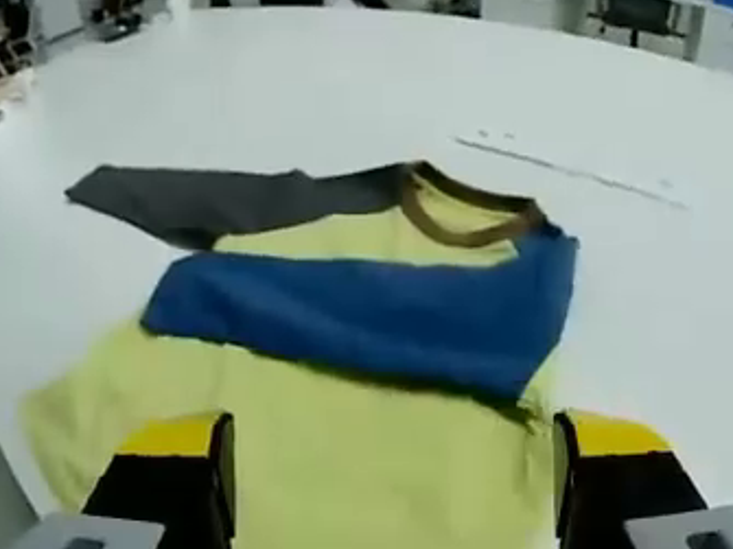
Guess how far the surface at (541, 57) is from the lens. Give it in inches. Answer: 29.9 in.
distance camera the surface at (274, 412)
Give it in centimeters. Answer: 29.5 cm.
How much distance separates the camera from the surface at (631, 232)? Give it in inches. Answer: 15.4 in.
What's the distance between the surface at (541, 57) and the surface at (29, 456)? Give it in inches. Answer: 37.2 in.
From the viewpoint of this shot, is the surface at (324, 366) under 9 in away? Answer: No.
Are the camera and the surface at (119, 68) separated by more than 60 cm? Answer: Yes.
